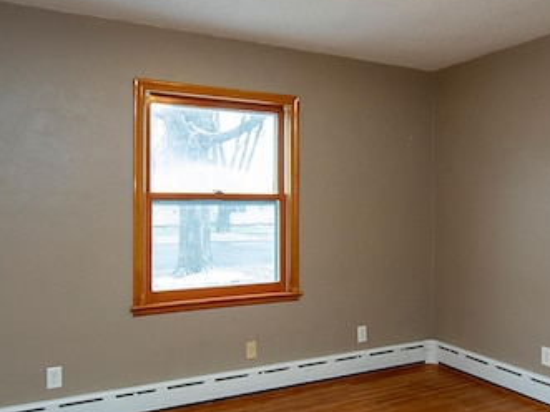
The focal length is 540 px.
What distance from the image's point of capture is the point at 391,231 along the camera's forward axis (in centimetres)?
440

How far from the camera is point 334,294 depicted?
4178 mm

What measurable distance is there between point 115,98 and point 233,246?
125 cm

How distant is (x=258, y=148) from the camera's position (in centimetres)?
404

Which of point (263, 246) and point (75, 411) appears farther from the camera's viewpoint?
point (263, 246)

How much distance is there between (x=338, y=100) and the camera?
4.22 m

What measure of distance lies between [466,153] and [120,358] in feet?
9.71

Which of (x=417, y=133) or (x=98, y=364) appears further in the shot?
(x=417, y=133)

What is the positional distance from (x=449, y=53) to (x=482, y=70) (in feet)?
0.97

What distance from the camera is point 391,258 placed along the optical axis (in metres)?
4.40

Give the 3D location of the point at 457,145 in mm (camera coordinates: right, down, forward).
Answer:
(1501, -494, 4333)

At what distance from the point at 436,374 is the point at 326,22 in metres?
2.79

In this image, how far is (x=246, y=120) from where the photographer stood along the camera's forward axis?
4004 mm

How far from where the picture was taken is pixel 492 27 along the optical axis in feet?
11.3

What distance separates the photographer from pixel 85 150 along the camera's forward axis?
11.4 ft

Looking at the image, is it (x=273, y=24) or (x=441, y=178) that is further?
(x=441, y=178)

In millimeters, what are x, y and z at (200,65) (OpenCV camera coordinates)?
(-486, -936, 3777)

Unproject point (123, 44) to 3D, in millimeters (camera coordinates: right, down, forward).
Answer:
(-930, -1007, 3586)

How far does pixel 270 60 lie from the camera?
3.99 meters

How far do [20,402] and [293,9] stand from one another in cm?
281

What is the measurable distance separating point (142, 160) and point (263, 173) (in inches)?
34.8
